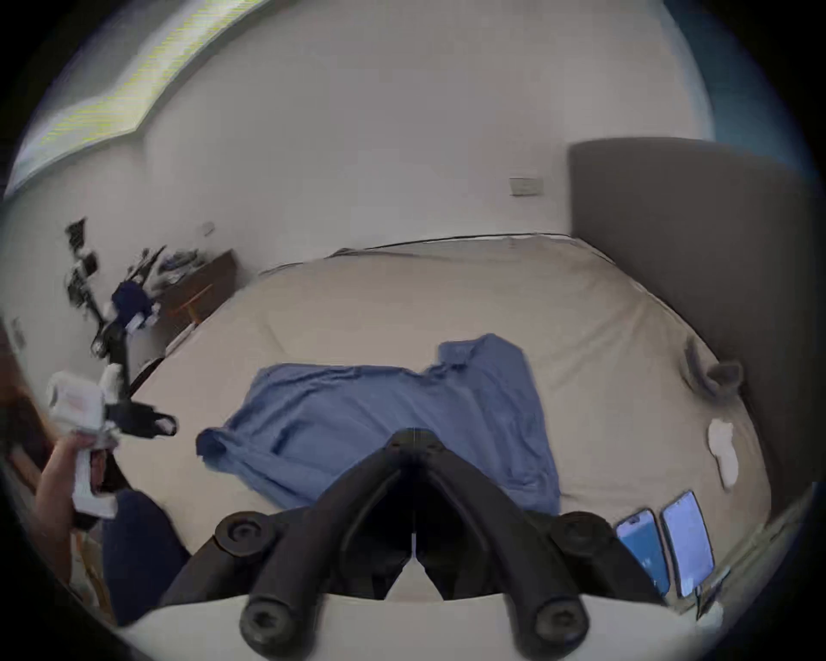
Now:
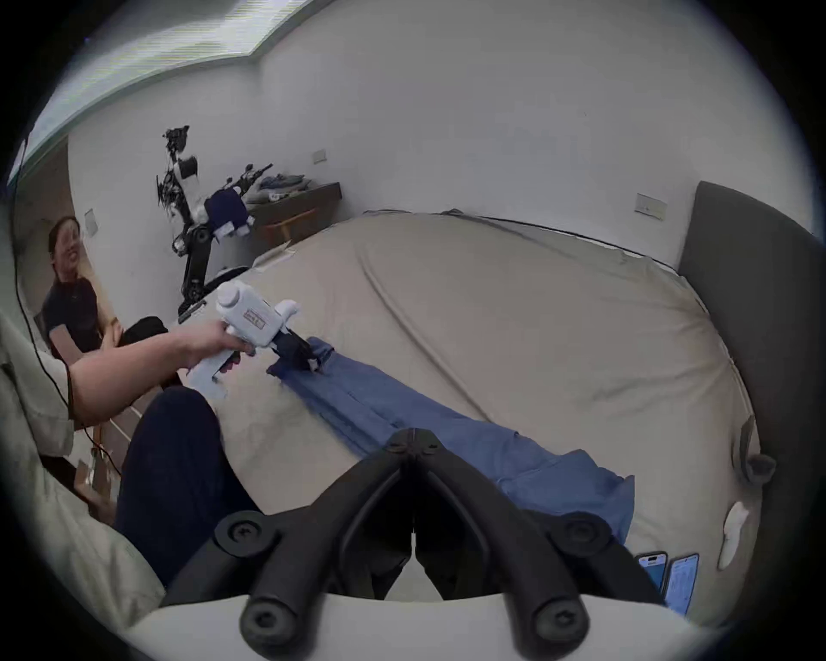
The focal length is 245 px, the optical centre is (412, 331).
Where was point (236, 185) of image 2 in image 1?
[137, 273]
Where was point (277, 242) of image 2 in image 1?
[185, 324]
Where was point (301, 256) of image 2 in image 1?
[208, 333]
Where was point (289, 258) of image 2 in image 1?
[198, 338]
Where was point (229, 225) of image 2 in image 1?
[138, 317]
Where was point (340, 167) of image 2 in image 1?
[229, 232]
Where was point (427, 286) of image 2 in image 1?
[324, 333]
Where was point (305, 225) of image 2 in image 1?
[208, 300]
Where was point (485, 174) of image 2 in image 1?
[363, 205]
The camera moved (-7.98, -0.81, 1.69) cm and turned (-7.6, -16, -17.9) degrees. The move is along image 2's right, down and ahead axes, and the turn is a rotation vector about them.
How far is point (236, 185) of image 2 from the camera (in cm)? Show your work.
Match in image 1: (137, 273)
Lens distortion: too large to triangulate
Depth by eye ≈ 108.8 cm
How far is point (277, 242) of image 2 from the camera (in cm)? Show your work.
Match in image 1: (185, 324)
Lens distortion: too large to triangulate
Depth by eye ≈ 141.5 cm
